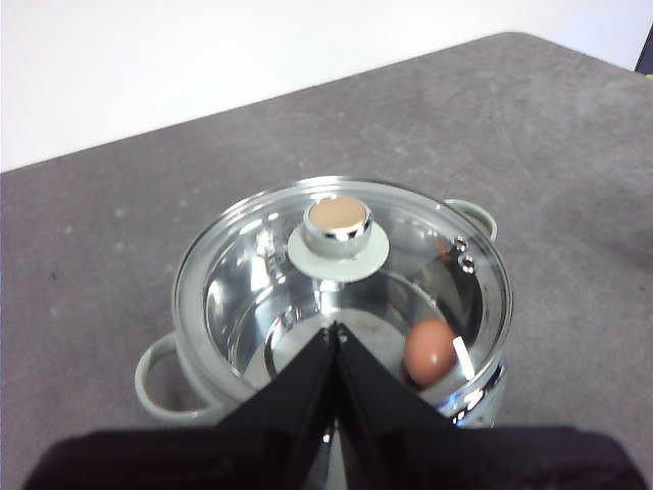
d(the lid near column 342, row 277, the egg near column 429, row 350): 0.097 m
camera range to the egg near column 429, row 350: 0.343 m
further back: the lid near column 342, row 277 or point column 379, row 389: The lid near column 342, row 277
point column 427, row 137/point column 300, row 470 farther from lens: Point column 427, row 137
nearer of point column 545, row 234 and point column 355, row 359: Point column 355, row 359
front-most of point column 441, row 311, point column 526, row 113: Point column 441, row 311
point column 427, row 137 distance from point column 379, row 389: 0.690 m
